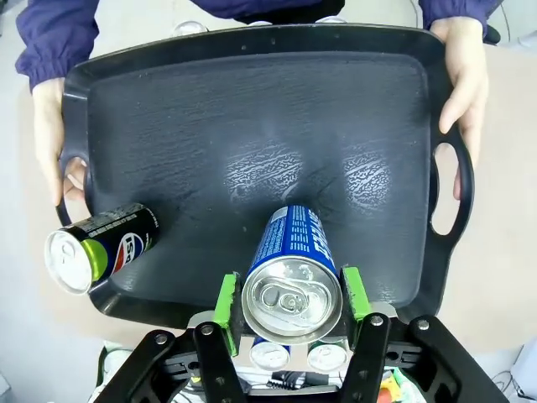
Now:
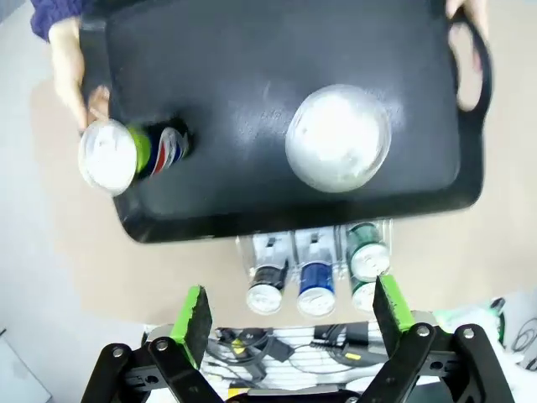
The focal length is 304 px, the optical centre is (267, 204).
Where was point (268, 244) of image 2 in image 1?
hidden
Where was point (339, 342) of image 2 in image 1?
[297, 385]
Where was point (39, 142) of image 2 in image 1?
[20, 143]
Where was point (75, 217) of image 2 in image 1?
[45, 225]
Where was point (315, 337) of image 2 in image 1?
[272, 377]
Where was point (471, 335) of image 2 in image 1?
on the gripper
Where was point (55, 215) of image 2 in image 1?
[27, 219]
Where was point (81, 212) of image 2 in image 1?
[52, 222]
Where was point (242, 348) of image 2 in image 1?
[198, 379]
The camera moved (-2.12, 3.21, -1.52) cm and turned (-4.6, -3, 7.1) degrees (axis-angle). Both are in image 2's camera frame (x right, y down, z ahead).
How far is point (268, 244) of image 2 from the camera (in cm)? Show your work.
In image 1: hidden, so can't triangulate
Depth ≈ 49.4 cm
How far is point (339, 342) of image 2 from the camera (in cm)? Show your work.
In image 1: (297, 385)
Lens distortion: too large to triangulate
Depth ≈ 72.1 cm
